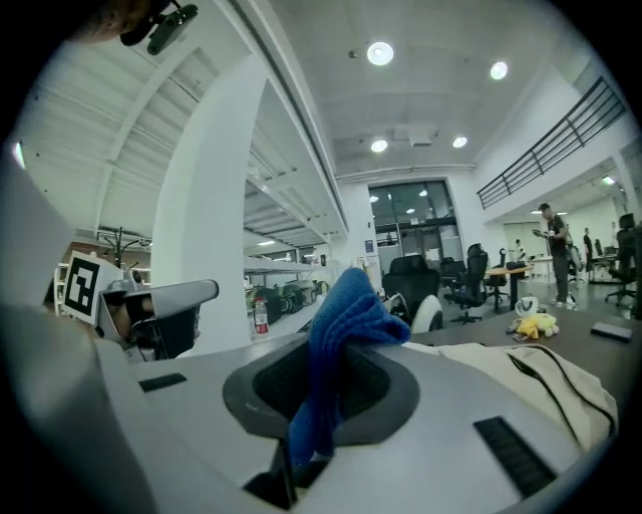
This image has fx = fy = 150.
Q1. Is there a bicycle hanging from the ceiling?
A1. No, there is not.

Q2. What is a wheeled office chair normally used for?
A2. It is normally used for sitting at a desk while working.

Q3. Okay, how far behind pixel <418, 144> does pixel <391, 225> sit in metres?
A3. 1.87

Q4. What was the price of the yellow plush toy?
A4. The photo cannot show that.

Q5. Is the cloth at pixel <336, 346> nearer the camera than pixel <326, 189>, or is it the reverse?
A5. cloth at pixel <336, 346>

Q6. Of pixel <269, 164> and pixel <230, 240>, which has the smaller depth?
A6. pixel <230, 240>

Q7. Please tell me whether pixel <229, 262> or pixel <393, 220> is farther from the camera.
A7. pixel <393, 220>

